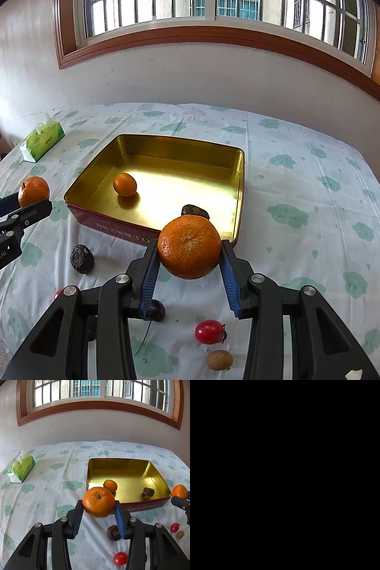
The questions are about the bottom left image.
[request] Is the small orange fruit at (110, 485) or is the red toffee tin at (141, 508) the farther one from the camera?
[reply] the small orange fruit
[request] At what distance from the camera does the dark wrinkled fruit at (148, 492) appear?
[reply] ~22.4 centimetres
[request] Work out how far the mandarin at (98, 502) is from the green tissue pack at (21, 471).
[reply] ~35.3 centimetres
